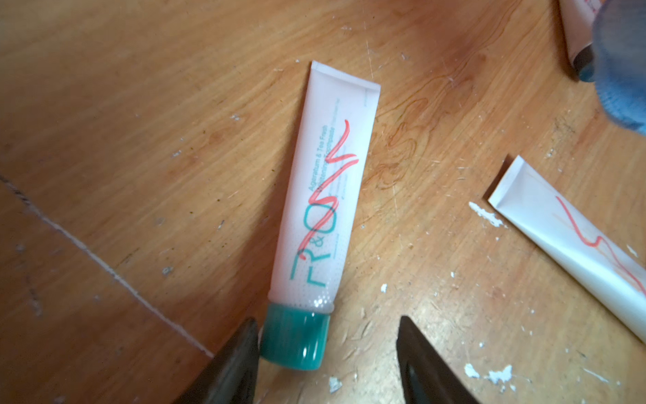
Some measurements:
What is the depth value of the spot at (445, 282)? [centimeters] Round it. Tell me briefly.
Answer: Depth: 14 centimetres.
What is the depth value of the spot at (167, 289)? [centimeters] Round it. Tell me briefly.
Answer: Depth: 11 centimetres.
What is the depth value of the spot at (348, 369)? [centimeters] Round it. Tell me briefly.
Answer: Depth: 12 centimetres.
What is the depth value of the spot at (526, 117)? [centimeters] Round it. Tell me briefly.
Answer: Depth: 19 centimetres.
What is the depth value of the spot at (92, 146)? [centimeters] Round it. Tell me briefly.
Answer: Depth: 12 centimetres.
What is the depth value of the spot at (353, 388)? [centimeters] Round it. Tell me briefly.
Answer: Depth: 12 centimetres.
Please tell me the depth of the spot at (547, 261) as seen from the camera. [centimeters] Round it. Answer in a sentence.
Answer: It's roughly 16 centimetres from the lens.
